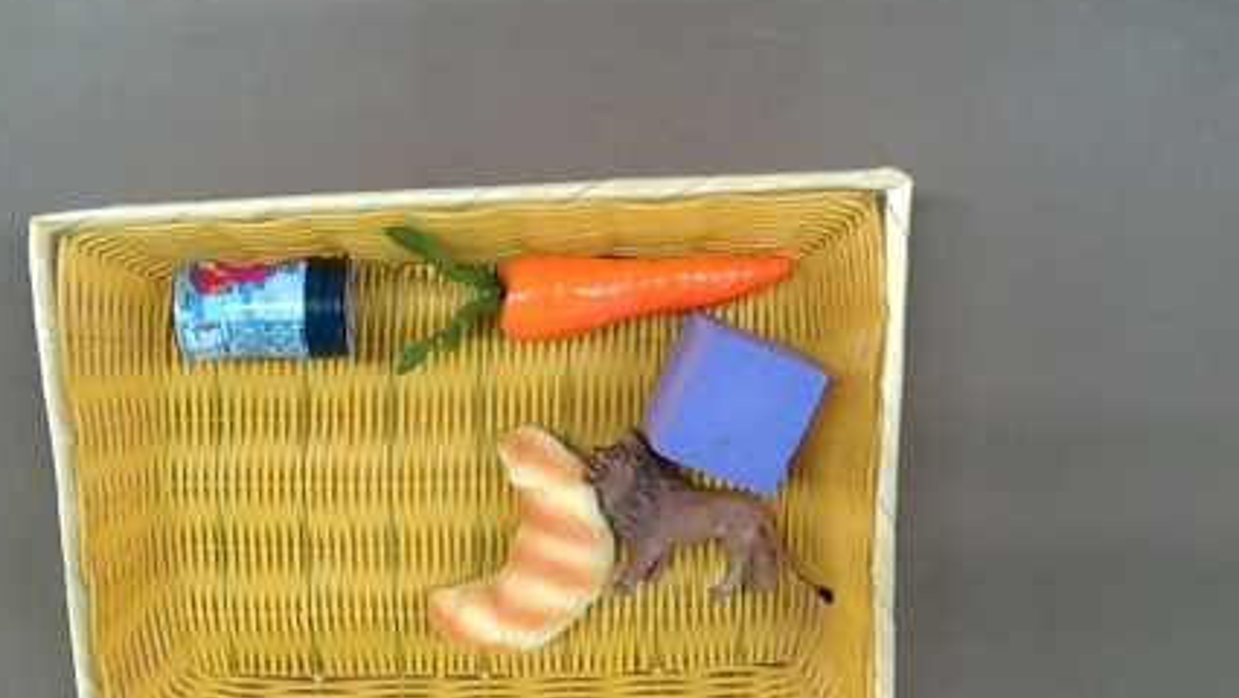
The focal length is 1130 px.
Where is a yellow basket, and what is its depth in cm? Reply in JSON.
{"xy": [263, 516], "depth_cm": 57.8}
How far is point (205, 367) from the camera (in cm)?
56.5
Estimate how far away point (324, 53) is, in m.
0.547
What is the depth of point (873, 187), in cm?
49.2
